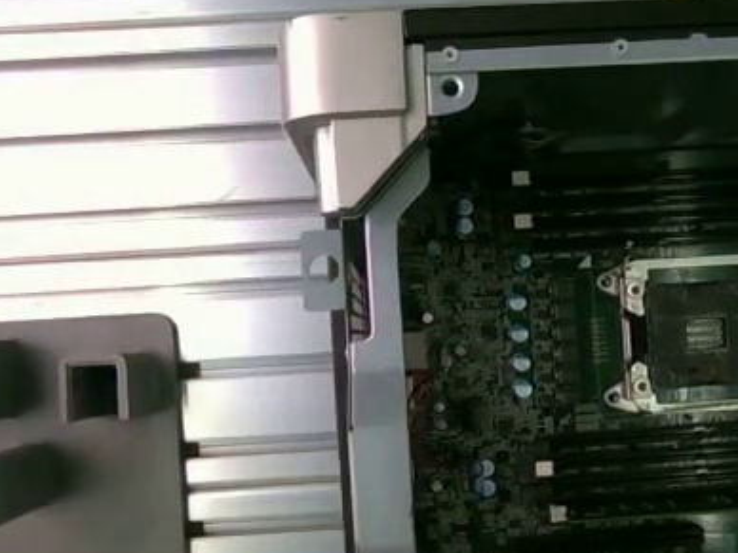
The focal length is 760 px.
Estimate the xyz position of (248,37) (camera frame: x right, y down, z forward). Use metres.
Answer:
(-0.061, -0.122, 0.396)

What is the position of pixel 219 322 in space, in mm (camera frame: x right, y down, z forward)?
(-75, 23, 385)

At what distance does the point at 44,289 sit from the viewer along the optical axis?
0.39 metres

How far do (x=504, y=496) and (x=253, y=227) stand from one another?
18.2 cm

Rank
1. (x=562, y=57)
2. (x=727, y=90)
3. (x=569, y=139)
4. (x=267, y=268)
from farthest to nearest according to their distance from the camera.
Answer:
(x=267, y=268)
(x=569, y=139)
(x=727, y=90)
(x=562, y=57)

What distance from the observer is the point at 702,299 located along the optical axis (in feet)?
1.17

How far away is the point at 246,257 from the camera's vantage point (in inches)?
15.24

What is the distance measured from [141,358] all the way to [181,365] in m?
0.03

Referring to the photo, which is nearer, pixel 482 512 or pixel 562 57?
pixel 562 57

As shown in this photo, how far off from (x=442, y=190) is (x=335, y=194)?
154 millimetres

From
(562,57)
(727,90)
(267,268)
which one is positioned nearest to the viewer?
(562,57)

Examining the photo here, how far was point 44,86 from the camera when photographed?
398 millimetres

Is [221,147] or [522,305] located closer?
[522,305]

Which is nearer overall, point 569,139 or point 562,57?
point 562,57

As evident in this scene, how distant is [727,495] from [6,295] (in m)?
0.37

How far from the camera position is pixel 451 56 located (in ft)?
0.72

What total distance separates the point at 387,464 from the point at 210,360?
0.20 m

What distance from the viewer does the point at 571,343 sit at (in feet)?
1.16

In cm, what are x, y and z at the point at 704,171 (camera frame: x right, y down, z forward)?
(16.4, -5.1, 36.1)

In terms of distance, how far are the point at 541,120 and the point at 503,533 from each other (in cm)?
19.1

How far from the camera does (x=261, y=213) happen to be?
1.274 feet

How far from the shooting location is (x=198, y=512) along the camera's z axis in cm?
37.7

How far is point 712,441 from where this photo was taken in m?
0.35
